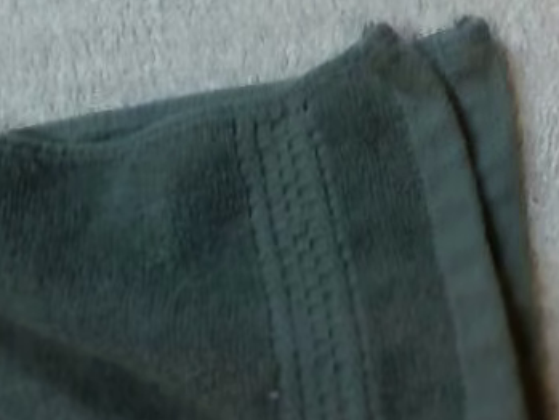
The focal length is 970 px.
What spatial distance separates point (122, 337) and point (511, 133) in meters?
0.136

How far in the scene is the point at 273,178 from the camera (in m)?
0.304

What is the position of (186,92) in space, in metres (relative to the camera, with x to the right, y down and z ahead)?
(-0.031, -0.040, 0.337)

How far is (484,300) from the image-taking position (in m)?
0.276

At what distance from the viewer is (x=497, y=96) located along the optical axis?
28.8 centimetres

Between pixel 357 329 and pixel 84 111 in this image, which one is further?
pixel 84 111

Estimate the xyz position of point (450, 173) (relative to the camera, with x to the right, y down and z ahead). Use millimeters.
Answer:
(50, -11, 286)

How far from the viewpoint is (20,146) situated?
1.129 ft

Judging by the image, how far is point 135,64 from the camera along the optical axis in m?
0.348

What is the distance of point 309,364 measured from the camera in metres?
0.290

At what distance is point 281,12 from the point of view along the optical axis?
1.070 feet

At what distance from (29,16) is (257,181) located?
0.124 meters

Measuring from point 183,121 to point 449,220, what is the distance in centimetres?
9.6

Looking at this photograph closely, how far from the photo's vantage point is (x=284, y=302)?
29.6 cm

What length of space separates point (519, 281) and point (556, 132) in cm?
4.5

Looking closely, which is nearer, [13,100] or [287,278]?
[287,278]

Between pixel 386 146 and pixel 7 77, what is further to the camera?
pixel 7 77

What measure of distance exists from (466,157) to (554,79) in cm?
3.4

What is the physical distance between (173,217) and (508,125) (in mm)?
108

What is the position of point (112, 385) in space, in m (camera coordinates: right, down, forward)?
(-0.053, 0.056, 0.314)

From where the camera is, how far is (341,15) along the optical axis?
31.6 centimetres
